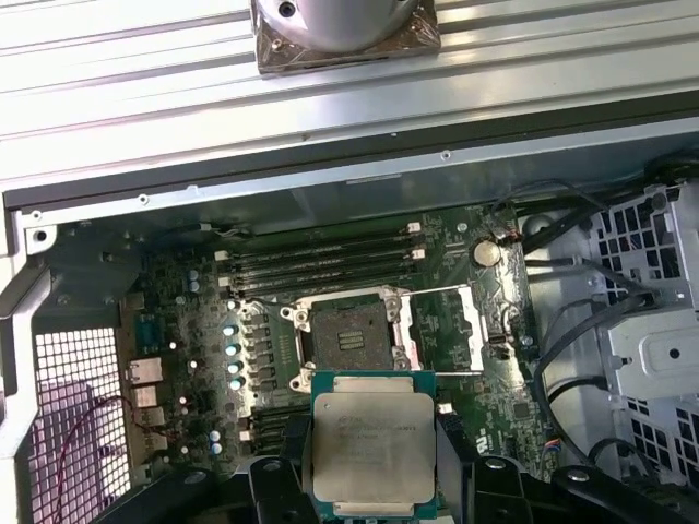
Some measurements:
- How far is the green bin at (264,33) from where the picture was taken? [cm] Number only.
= no green bin in view
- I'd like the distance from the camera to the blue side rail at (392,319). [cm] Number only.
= not in the image
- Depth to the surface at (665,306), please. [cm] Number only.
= 26.8
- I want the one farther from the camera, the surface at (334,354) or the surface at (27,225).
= surface at (334,354)
